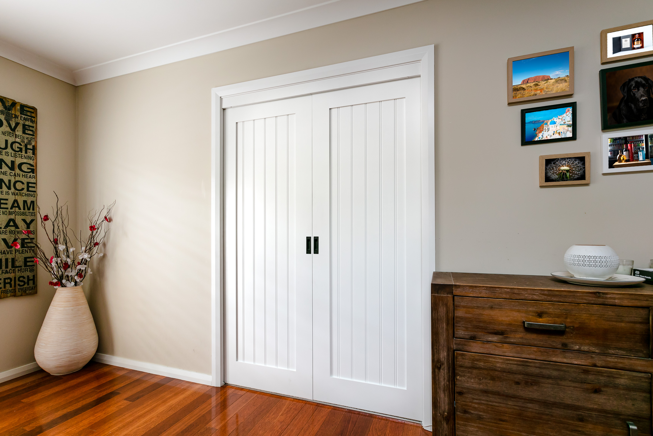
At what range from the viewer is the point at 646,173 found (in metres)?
1.51

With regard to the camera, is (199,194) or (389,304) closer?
(389,304)

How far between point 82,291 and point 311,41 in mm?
2662

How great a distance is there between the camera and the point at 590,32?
160 cm

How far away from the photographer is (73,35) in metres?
2.40

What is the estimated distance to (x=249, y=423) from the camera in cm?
188

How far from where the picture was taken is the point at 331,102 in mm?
2117

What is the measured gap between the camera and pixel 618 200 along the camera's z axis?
155cm

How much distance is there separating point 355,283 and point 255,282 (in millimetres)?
734

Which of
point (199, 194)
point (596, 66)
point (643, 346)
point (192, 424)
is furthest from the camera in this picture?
point (199, 194)

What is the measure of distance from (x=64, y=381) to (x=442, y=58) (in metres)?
3.42

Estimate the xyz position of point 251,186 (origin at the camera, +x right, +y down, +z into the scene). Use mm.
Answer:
(-538, -224, 2346)

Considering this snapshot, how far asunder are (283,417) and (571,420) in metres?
1.43

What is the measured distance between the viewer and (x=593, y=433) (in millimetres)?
1227

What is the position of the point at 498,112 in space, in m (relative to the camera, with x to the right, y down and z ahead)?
(0.92, -0.56, 1.75)

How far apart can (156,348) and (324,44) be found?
101 inches

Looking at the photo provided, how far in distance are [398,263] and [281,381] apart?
44.8 inches

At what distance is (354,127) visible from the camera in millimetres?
2064

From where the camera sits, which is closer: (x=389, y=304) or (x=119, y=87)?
(x=389, y=304)

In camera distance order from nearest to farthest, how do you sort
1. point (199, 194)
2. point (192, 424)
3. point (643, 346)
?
point (643, 346)
point (192, 424)
point (199, 194)

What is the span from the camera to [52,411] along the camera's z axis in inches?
80.0

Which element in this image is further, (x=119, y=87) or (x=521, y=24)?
(x=119, y=87)

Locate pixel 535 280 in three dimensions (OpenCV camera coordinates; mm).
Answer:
(966, 289, 1522)
